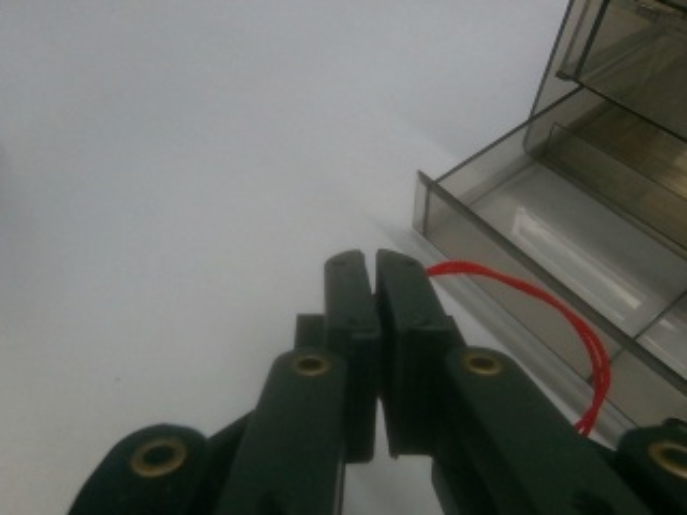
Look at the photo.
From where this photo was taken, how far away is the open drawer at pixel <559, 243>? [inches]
Around 6.9 in.
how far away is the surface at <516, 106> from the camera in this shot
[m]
Around 0.226 m.
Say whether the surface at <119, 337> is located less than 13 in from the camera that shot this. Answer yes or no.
Yes.
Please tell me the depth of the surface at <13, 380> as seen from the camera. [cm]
Around 15.2 cm.
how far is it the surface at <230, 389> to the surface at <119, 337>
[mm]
Around 46 mm.
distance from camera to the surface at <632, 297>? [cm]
Around 16.2 cm.
